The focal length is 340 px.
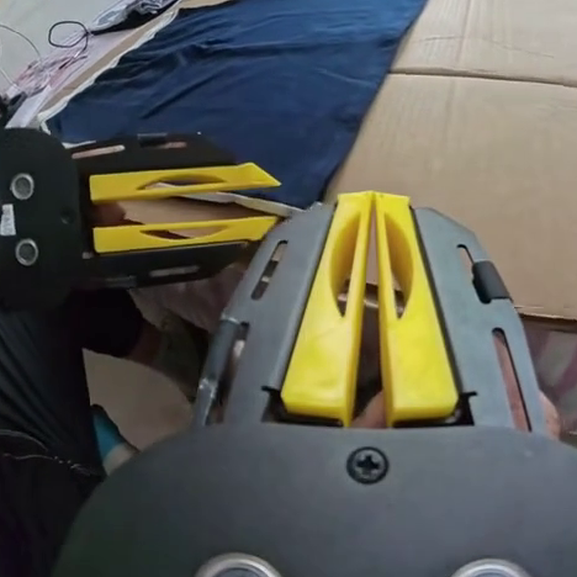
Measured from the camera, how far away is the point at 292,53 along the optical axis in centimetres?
50.1

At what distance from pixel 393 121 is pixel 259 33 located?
0.45 metres

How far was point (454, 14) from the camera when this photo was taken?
43.4 cm

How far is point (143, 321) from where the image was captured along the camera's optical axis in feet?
3.14

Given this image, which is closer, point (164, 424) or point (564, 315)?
point (564, 315)

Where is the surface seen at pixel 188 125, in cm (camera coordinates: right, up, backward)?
(-16.8, 24.5, -49.8)

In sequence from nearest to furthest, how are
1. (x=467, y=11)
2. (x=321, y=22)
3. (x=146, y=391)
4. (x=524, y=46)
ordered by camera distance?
(x=524, y=46), (x=467, y=11), (x=321, y=22), (x=146, y=391)

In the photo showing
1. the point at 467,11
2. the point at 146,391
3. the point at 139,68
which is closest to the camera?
the point at 467,11

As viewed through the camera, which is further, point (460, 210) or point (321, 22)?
point (321, 22)

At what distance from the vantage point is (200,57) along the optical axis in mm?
609

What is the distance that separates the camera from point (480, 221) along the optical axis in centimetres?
27.1

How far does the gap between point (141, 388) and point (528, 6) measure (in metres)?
1.57

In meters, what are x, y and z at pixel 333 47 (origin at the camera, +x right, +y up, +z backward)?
(0.060, 0.390, -0.469)

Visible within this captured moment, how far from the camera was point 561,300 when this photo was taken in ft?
0.72

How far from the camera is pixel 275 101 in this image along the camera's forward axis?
0.45 meters

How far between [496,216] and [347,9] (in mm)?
590

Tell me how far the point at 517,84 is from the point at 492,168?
16.2cm

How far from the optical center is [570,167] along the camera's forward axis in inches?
9.89

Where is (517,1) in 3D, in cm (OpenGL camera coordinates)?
(42.6, 53.8, -40.3)

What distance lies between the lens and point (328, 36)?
49.3 centimetres

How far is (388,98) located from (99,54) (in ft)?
4.06

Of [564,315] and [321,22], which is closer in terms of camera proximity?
[564,315]

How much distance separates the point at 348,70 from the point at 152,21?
116.5 cm
